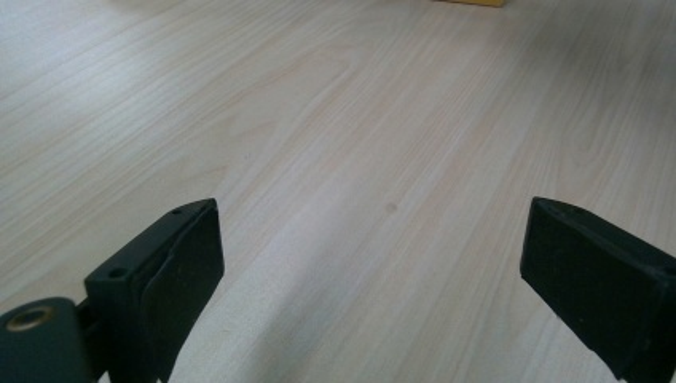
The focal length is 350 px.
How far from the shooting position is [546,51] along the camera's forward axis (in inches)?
10.41

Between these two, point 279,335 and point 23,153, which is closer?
point 279,335

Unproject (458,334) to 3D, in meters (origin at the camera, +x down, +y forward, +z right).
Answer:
(0.064, 0.154, 0.055)

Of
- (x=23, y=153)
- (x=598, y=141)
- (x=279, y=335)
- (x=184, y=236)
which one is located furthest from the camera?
(x=598, y=141)

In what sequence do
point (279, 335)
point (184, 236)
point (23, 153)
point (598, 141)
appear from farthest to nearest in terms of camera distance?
point (598, 141), point (23, 153), point (279, 335), point (184, 236)

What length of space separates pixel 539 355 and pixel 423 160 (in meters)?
0.11

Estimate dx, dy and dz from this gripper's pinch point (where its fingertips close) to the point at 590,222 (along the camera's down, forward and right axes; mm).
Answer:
(1, -34, 47)

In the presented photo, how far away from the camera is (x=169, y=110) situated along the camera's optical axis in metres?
0.20

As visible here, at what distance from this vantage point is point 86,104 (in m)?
0.20

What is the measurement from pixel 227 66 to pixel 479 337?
8.36 inches

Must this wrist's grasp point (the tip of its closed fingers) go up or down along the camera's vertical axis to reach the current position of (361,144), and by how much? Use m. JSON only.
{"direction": "up", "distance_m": 0.034}

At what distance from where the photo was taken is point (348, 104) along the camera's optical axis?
8.55 inches

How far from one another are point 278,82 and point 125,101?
0.09 meters

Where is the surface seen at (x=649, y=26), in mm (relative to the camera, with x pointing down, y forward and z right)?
(-141, 296, 269)

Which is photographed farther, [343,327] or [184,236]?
[343,327]

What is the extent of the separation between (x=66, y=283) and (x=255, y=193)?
0.09 meters

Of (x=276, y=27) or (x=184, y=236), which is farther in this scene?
(x=276, y=27)

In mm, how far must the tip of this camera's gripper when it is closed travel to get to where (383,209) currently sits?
71

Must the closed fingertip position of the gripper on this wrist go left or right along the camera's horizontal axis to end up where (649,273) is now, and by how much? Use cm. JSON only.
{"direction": "right", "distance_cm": 4.5}

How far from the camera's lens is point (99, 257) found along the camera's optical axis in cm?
15.7

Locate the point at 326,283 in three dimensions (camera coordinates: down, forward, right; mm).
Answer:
(43, 161, -5)

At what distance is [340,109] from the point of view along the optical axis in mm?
215

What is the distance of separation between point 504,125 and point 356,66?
10.5 cm

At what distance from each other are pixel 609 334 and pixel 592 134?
20.2 cm

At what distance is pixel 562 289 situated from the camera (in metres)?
0.08

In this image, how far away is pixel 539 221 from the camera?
0.09m

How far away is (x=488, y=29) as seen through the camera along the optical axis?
27.2cm
